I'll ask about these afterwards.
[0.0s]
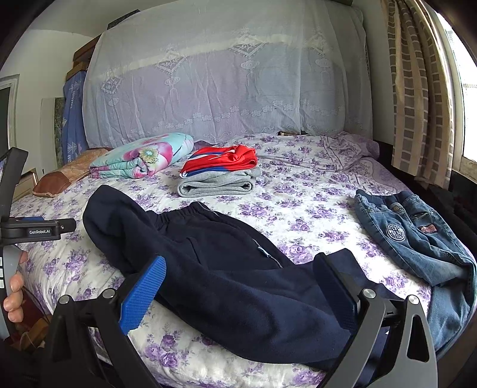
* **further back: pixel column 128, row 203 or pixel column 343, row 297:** pixel column 128, row 203
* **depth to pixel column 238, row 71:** 762 mm
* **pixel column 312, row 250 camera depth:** 284 mm
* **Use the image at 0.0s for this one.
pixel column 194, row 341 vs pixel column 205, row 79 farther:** pixel column 205, row 79
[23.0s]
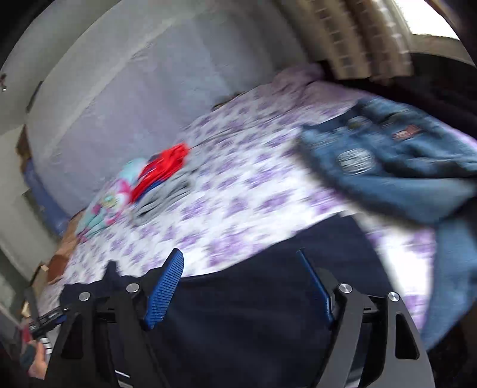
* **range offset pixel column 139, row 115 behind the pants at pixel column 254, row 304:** 609 mm
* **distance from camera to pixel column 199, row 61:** 621 mm
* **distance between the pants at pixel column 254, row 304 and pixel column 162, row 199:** 395 mm
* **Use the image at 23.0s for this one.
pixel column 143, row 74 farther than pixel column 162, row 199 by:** 176 mm
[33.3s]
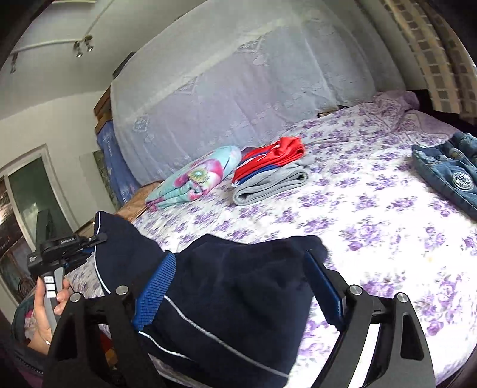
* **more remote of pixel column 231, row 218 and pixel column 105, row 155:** pixel column 105, row 155
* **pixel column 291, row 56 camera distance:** 625 mm
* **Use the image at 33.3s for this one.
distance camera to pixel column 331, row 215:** 286 mm
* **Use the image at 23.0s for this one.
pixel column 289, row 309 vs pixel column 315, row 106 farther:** pixel column 315, row 106
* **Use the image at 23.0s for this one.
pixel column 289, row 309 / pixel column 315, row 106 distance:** 600 mm
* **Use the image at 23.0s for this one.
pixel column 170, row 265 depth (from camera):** 90 mm
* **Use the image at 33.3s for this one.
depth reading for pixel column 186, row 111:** 962 mm
